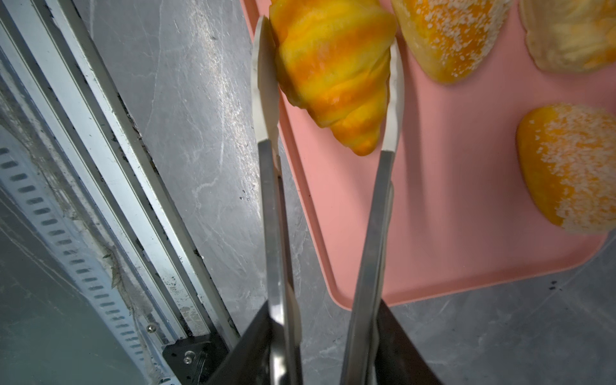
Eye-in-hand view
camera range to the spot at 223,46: 166 millimeters
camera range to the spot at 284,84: 139 millimeters
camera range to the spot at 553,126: 154 millimeters
